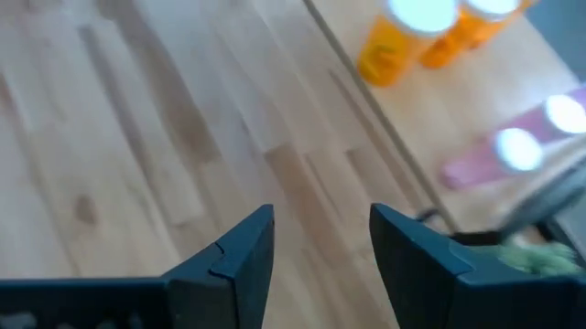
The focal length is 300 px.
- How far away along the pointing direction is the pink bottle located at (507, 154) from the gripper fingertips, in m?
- Roughly 0.084 m.
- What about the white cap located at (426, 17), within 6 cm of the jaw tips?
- No.
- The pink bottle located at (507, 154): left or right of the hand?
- Right.
